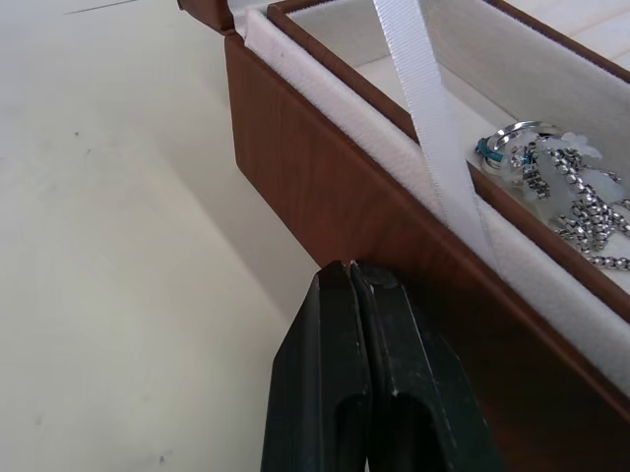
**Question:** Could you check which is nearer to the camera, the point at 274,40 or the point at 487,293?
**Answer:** The nearer one is the point at 487,293.

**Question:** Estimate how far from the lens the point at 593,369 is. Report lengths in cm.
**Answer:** The camera is 6.5 cm from the point at 593,369.

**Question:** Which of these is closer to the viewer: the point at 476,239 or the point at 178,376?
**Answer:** I'd say the point at 476,239.

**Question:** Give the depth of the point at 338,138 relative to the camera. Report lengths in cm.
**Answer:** The point at 338,138 sits about 8.8 cm away.

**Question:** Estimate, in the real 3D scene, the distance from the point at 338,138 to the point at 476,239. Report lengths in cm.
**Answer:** It's about 3.8 cm.

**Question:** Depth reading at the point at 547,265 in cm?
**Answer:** The camera is 6.8 cm from the point at 547,265.

